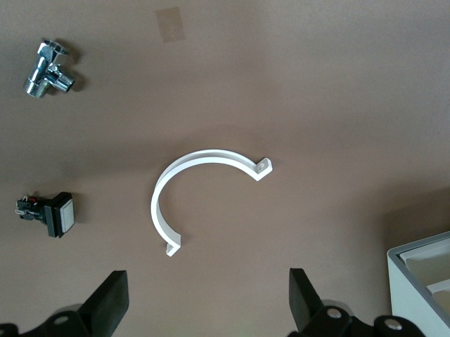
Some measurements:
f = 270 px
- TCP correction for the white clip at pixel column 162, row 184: left: 7.0cm / up: 3.1cm
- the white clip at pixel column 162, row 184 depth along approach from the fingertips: 17.8cm
